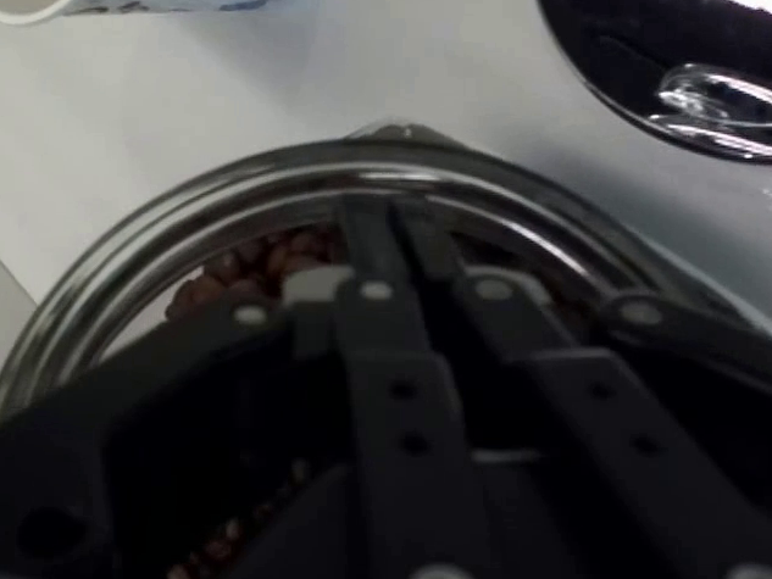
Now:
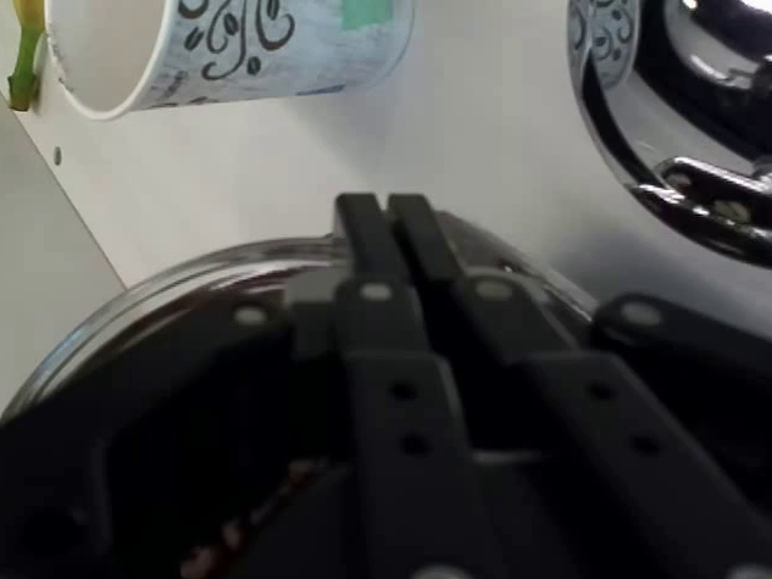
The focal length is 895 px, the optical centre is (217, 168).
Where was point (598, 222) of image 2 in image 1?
[551, 132]
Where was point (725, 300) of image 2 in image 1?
[679, 201]
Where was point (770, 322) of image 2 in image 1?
[726, 218]
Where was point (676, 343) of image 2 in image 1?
on the gripper
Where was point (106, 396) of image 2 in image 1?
on the gripper
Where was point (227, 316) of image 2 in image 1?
on the gripper
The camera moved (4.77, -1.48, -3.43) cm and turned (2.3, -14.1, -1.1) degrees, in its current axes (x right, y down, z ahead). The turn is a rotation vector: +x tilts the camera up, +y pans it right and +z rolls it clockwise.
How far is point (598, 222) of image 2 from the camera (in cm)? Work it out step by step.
Match in image 1: (551, 132)
Lens distortion: small
Without the rotation = (551, 132) rotated by (-2.3, 14.1, 1.1) degrees = (834, 175)
Shift in x = 834 - 598 = 236 px
Pixels from centre = 834 - 217 = 617 px
Depth = (focal length × move right - pixels from centre × move ahead) / shift = (895 × 4.77 - 617 × (-3.43)) / 236 = (4269.15 - (-2116.31)) / 236 = 6385.46 / 236 = 27.1 cm
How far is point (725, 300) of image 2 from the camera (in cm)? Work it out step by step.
Match in image 1: (679, 201)
Lens distortion: small
Without the rotation = (679, 201) rotated by (-2.3, 14.1, 1.1) degrees = (1007, 260)
Shift in x = 1007 - 725 = 282 px
Pixels from centre = 1007 - 217 = 790 px
Depth = (focal length × move right - pixels from centre × move ahead) / shift = (895 × 4.77 - 790 × (-3.43)) / 282 = (4269.15 - (-2709.7)) / 282 = 6978.85 / 282 = 24.7 cm
